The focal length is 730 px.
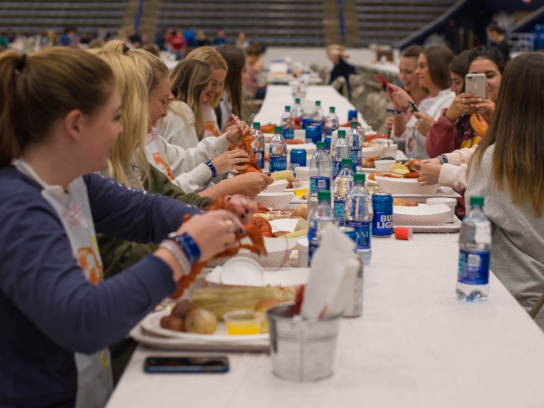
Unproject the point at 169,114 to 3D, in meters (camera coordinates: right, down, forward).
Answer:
(-0.55, -0.48, 3.93)

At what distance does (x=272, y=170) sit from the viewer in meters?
3.62

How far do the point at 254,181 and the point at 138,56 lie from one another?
0.63 m

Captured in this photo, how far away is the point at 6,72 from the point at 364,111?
6.82 metres

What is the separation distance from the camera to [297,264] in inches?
79.7

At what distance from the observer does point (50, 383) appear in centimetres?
146

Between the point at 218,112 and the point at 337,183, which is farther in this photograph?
the point at 218,112

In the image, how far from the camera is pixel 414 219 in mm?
2546

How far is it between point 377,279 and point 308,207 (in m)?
0.65

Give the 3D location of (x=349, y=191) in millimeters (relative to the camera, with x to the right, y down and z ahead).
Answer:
(276, -46, 2590)

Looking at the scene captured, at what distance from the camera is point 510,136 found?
2.45m

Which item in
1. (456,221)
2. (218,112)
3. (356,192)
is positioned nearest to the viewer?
(356,192)

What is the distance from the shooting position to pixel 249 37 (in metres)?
22.8

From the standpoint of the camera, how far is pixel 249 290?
1618mm

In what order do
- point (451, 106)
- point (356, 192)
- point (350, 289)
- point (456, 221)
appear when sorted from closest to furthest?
point (350, 289) → point (356, 192) → point (456, 221) → point (451, 106)

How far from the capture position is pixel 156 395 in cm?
129

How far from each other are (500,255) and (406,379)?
1275 millimetres

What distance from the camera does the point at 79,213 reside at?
160cm

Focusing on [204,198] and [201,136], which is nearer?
[204,198]

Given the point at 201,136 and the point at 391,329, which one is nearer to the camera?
the point at 391,329

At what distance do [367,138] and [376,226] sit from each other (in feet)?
8.02

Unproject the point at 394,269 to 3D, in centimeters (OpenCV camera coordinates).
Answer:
(34, 18, 203)

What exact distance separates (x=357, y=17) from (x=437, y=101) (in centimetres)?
1965
